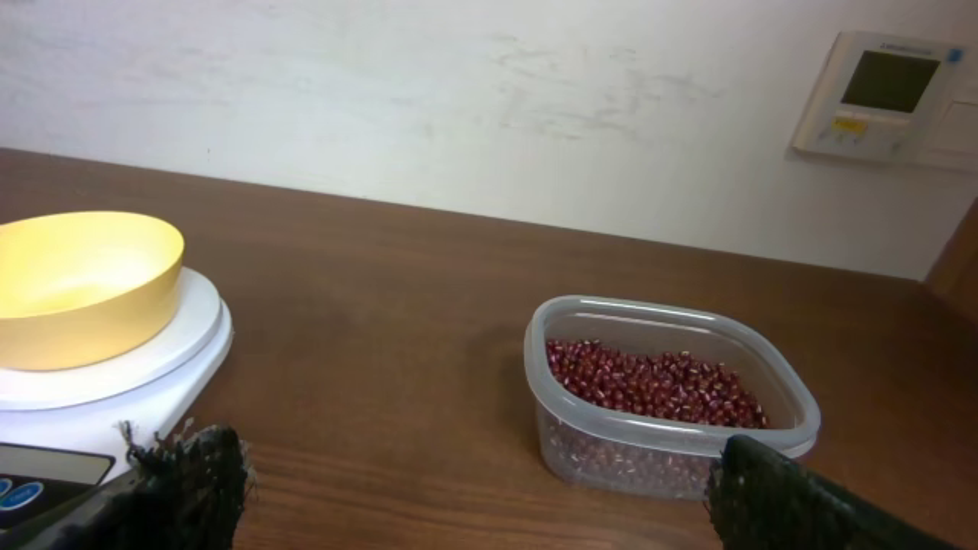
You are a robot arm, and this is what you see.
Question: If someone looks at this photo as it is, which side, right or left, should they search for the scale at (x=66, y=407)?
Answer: left

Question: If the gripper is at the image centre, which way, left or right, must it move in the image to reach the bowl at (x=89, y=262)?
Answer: left

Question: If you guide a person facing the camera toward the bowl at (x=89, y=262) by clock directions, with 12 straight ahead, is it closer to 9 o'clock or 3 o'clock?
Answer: 3 o'clock

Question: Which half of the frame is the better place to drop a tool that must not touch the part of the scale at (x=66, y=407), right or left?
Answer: right

